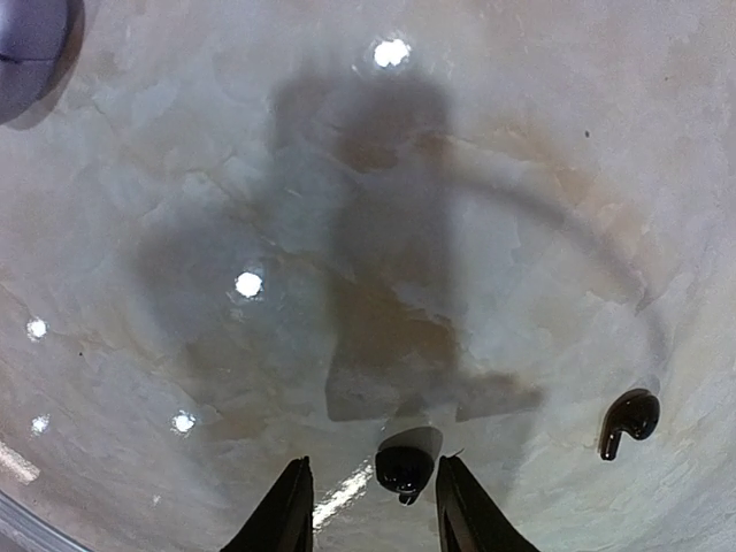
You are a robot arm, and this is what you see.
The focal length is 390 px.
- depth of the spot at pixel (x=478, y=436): 111 millimeters
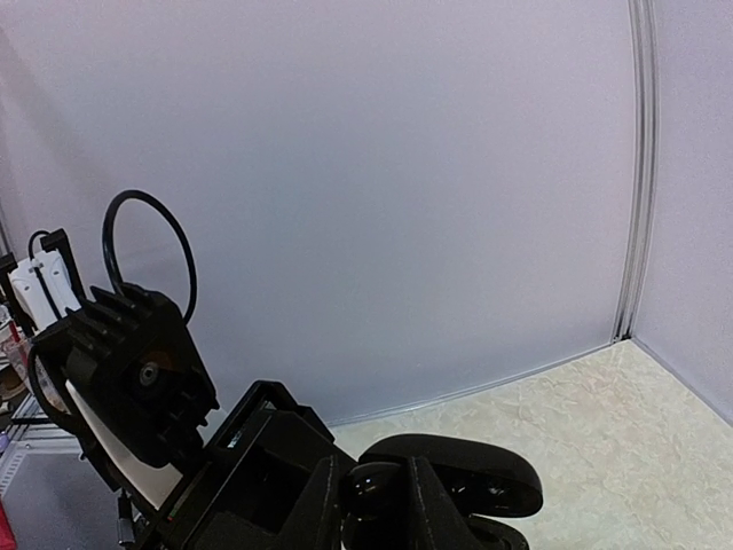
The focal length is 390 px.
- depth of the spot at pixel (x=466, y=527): 60 millimeters
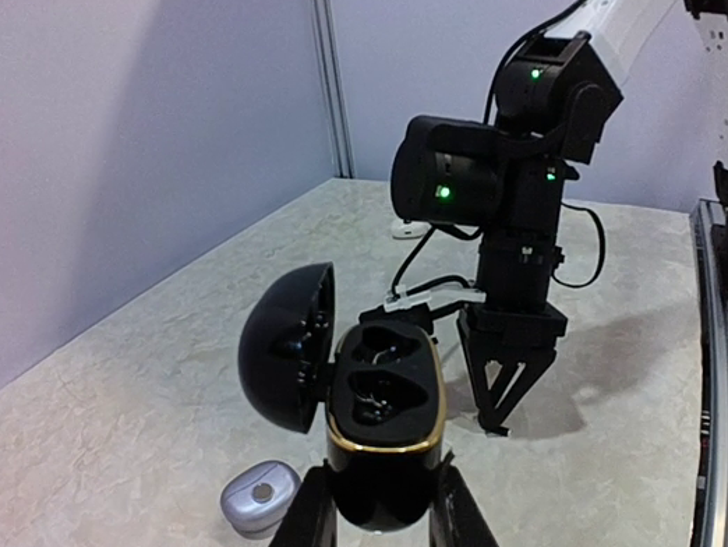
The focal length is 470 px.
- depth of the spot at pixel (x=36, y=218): 512 millimeters
